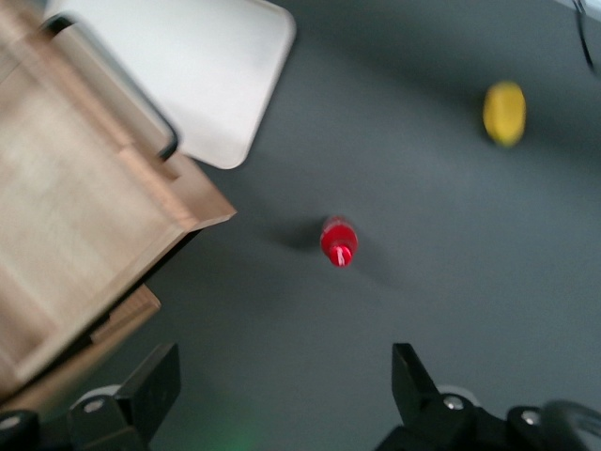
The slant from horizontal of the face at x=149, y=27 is 0°.
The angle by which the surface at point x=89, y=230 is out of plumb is 83°.
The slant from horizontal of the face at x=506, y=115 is 3°.
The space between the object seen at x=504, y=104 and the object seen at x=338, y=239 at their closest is 254 millimeters.
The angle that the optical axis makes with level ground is 80°.
